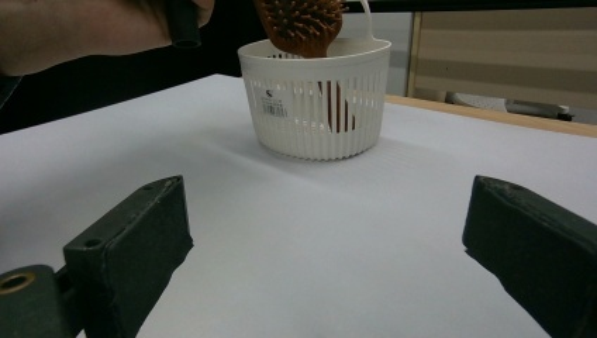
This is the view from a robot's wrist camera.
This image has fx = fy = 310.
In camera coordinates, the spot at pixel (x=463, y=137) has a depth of 33.4 centimeters.
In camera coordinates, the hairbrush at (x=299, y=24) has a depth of 29.4 centimeters.
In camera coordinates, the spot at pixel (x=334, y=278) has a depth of 18.5 centimeters.
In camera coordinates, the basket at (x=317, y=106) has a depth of 27.7 centimeters.
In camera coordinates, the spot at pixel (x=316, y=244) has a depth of 21.1 centimeters.
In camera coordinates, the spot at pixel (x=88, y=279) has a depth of 5.6 centimeters.
